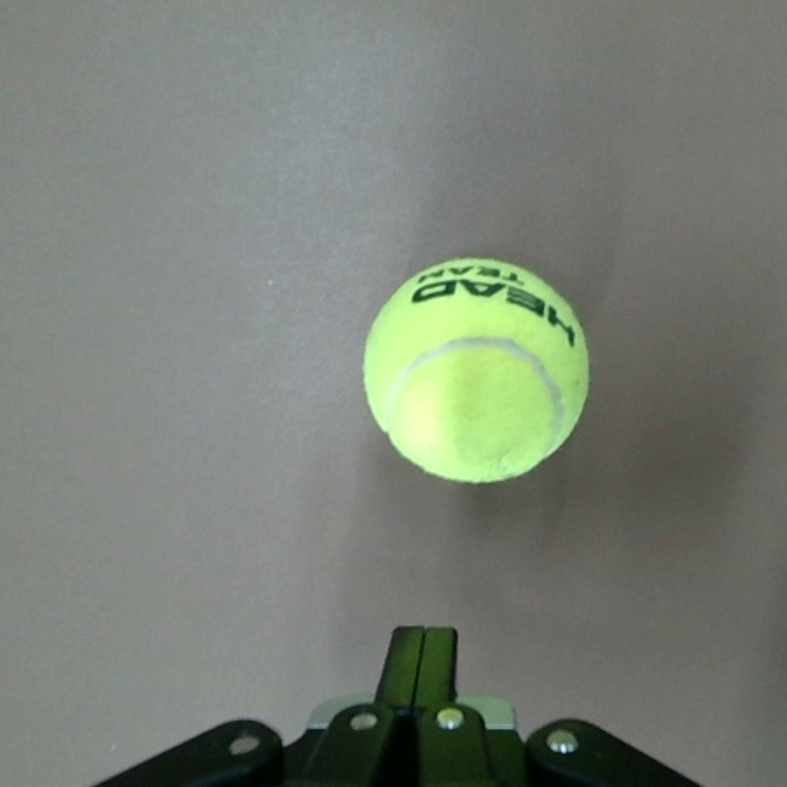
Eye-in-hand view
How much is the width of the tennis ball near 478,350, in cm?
6
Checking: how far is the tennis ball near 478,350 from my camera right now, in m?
0.17
